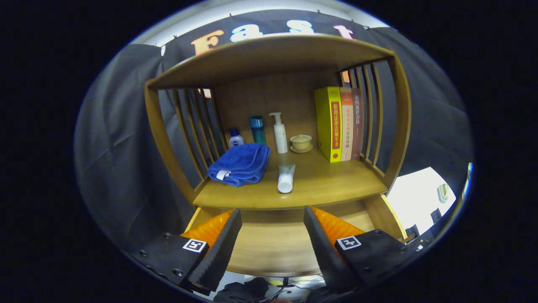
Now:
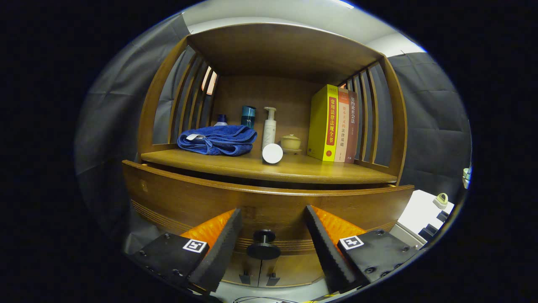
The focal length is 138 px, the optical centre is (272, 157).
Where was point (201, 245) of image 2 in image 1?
on the gripper
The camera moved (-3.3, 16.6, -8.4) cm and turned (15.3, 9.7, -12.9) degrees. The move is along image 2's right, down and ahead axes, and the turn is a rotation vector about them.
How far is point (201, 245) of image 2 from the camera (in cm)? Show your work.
Same point in image 1: it moves with the camera, so can't triangulate
Depth ≈ 6.5 cm
